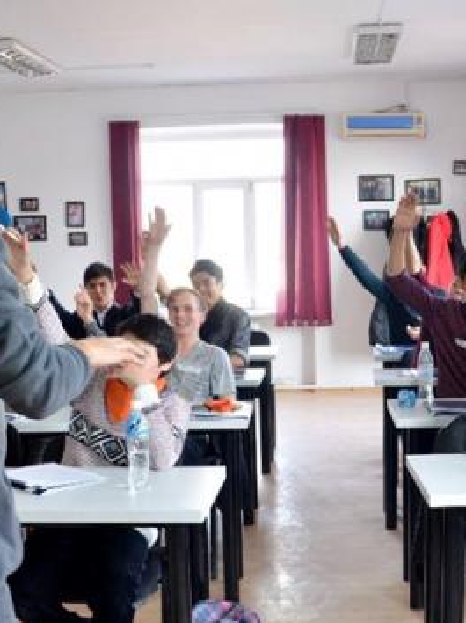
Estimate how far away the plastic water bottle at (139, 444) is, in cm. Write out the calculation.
Edge pixels: (135, 406), (139, 491)
Physical span: about 22.8 cm
Apparent span = sqrt((139 - 135)^2 + (491 - 406)^2) = 85 px
Focal length: about 920 px
Distance = focal length * physical span / apparent span = 920 * 22.8 / 85 = 246.8 cm
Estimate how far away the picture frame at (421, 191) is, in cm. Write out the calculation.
Edge pixels: (404, 191), (442, 191)
Physical span: about 36.3 cm
Apparent span = 442 - 404 = 38 px
Distance = focal length * physical span / apparent span = 920 * 36.3 / 38 = 878.8 cm
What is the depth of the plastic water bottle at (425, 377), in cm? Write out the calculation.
Edge pixels: (423, 341), (427, 406)
Physical span: about 31.1 cm
Apparent span = sqrt((427 - 423)^2 + (406 - 341)^2) = 65 px
Distance = focal length * physical span / apparent span = 920 * 31.1 / 65 = 440.2 cm
